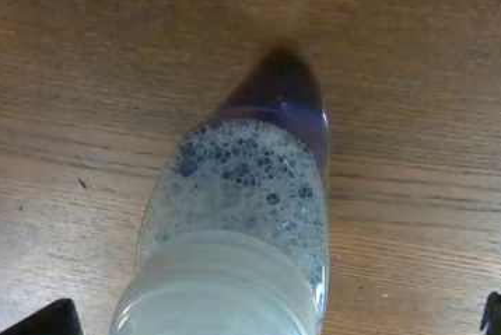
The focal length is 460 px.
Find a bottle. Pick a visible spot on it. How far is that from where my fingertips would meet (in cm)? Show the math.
Where the fingertips would meet: at (283, 322), depth ≈ 9.5 cm
Bottle: at (223, 302), depth ≈ 8.2 cm
Ahead = object depth - fingertip depth = 8.2 - 9.5 = -1.3 cm
Right of the fingertips ≈ -1.1 cm
Down from the fingertips ≈ -0.8 cm
Distance = sqrt(ahead^2 + right^2 + down^2) = sqrt((-1.3)^2 + (-1.1)^2 + (-0.8)^2) = 1.9 cm
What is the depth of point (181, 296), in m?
0.082
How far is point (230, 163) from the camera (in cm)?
10.0
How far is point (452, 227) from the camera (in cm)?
21.0
